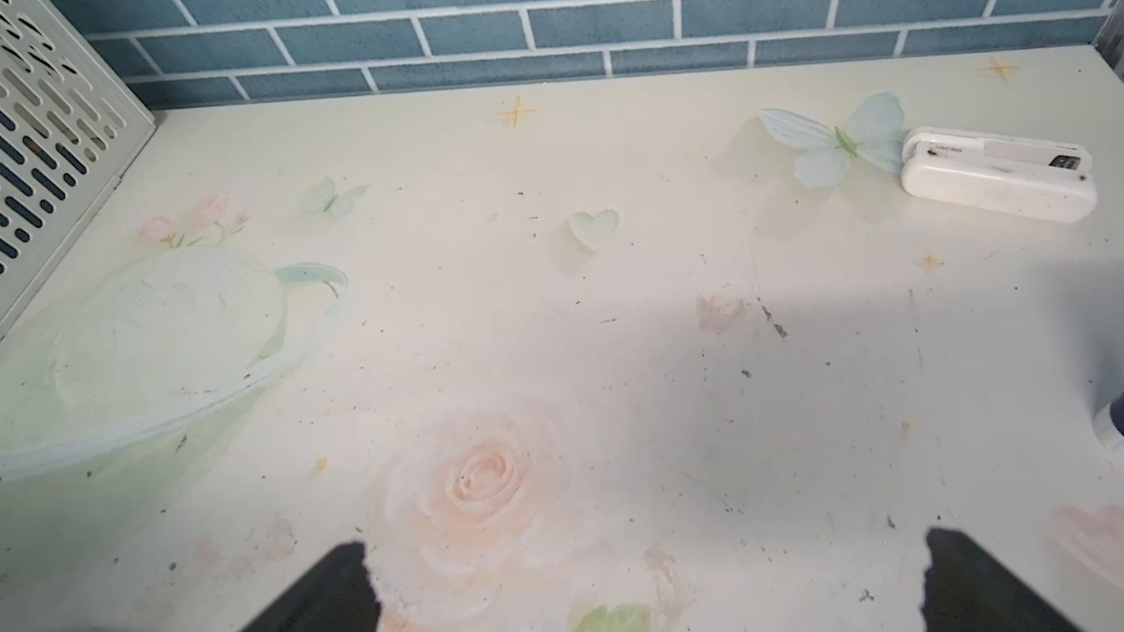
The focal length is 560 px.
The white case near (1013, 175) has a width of 1.8 inches.
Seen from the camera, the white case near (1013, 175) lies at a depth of 13.5 inches.
